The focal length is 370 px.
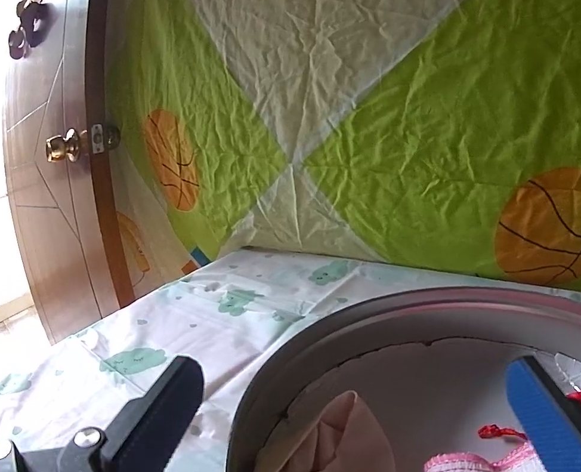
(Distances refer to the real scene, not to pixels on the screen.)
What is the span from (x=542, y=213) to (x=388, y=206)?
172 mm

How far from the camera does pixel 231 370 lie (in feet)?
0.94

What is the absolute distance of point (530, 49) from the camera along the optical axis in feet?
0.85

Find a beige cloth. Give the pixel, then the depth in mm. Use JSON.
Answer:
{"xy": [328, 468], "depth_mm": 157}

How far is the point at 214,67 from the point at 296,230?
0.26 metres

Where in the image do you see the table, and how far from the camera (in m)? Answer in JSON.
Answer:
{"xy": [85, 384], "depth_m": 0.268}

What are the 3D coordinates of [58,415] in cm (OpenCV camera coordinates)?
(-19.8, 13.9, 22.9)

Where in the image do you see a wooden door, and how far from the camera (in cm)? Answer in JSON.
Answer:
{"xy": [61, 145], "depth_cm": 59.4}

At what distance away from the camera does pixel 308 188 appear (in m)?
0.45

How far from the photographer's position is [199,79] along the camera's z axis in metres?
0.49

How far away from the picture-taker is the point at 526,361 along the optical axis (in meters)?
0.09

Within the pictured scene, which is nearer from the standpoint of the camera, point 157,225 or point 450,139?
point 450,139

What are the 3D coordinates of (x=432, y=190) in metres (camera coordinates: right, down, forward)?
(0.150, -0.051, 0.366)

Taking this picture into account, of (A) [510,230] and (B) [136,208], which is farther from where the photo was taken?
(B) [136,208]

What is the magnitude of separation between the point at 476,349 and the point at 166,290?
36.3cm

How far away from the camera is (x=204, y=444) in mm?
208

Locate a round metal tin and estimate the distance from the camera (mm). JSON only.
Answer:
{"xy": [484, 307], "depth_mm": 247}

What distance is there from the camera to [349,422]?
0.18 meters

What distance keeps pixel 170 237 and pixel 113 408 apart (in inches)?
18.09

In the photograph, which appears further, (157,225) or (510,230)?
(157,225)

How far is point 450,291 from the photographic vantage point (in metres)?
0.26
